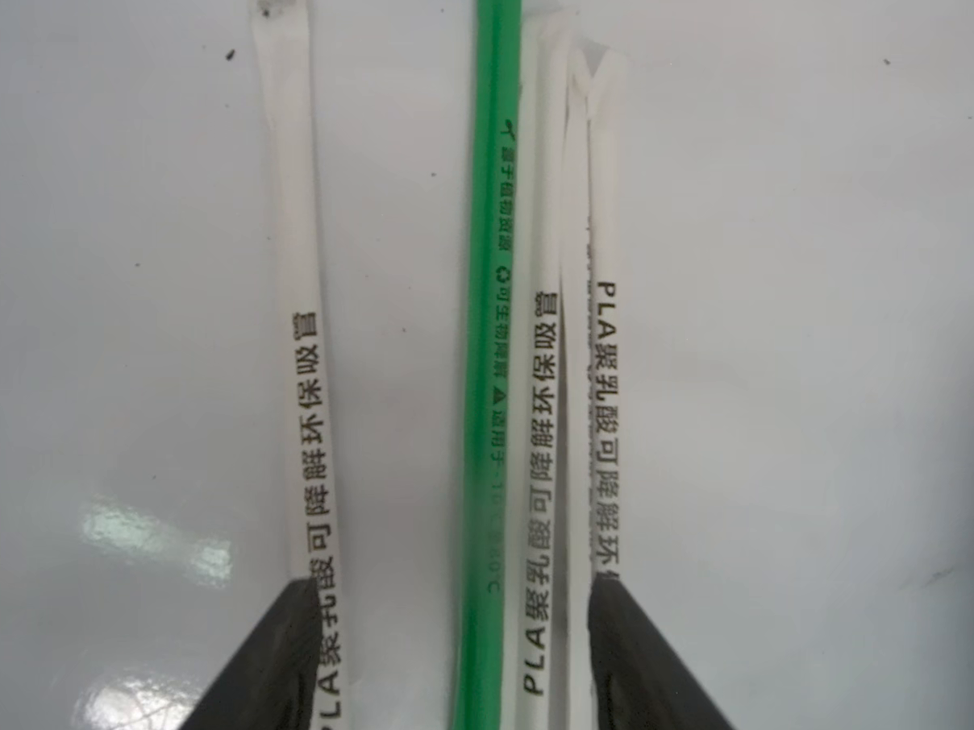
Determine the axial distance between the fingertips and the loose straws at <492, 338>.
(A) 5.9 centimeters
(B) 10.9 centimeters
A

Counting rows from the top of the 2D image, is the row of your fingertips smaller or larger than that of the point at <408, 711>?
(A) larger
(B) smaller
B

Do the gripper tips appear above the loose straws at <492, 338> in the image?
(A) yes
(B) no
B

